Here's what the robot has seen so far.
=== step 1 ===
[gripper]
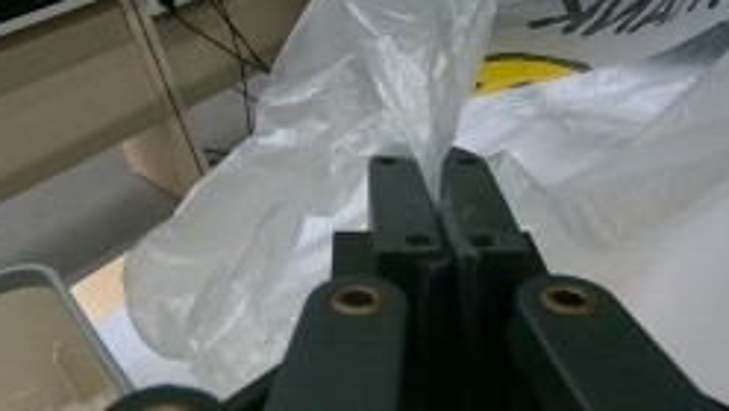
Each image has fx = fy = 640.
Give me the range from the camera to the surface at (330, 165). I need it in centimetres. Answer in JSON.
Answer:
{"answer_cm": 16.8}
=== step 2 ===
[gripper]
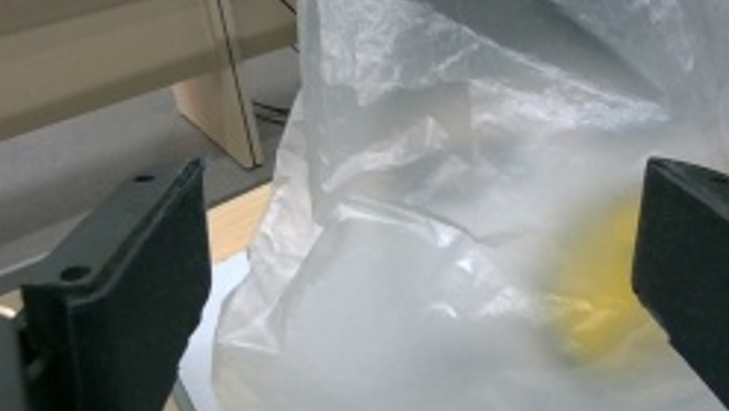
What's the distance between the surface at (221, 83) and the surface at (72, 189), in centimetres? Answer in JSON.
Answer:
{"answer_cm": 56.9}
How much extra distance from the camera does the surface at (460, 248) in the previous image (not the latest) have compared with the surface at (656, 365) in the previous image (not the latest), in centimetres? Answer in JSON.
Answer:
{"answer_cm": 2.2}
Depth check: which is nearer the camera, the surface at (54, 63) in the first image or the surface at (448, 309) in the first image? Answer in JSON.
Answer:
{"answer": "surface at (448, 309) in the first image"}
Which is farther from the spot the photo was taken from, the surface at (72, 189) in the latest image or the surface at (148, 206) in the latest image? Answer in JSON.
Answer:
{"answer": "surface at (72, 189) in the latest image"}
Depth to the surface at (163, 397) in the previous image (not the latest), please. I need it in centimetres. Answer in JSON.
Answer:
{"answer_cm": 6.2}
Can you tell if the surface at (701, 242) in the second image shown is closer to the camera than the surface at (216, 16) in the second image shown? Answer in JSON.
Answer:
{"answer": true}
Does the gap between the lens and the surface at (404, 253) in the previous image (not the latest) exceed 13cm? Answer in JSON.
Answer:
{"answer": false}
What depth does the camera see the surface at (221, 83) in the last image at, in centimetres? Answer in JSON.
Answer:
{"answer_cm": 178.1}
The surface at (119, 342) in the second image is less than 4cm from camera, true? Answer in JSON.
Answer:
{"answer": false}
